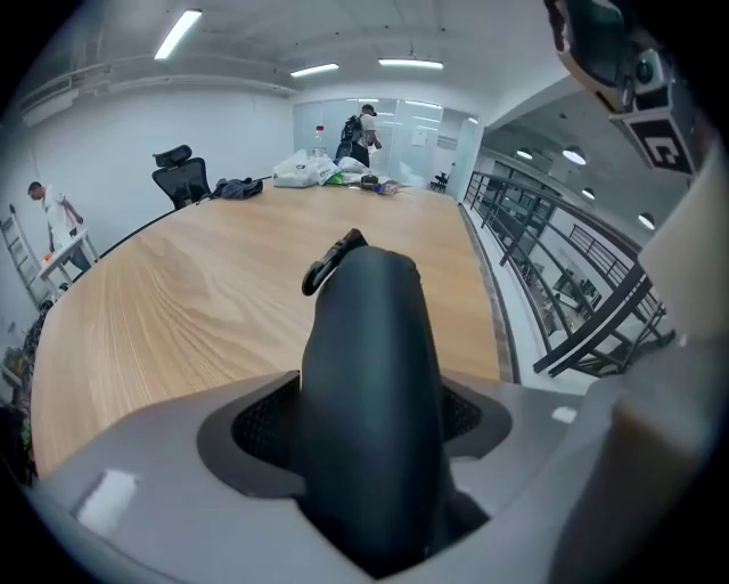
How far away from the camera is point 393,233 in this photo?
1.009 ft

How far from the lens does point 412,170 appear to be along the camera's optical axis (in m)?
3.98

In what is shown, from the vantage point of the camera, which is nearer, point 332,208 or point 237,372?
point 237,372

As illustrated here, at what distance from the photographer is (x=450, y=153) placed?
352.6cm

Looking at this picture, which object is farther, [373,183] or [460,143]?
[460,143]

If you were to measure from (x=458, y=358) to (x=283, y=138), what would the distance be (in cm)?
647.6

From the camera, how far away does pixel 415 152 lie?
3662 mm

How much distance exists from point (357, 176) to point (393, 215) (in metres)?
0.33

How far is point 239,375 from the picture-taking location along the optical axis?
10.6 cm

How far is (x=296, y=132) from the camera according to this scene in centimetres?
407.8

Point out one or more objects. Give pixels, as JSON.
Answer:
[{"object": "glasses case", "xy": [367, 355]}]

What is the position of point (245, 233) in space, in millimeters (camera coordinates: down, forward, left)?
(-97, 266, 206)

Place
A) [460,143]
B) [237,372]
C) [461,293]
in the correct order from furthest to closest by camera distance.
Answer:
1. [460,143]
2. [461,293]
3. [237,372]

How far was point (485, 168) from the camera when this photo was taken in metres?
3.63

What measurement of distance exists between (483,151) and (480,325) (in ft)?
19.91

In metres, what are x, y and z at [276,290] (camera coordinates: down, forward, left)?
(0.003, 0.176, 0.092)

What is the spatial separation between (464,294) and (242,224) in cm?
40.8

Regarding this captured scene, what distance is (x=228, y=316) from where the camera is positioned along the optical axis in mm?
143
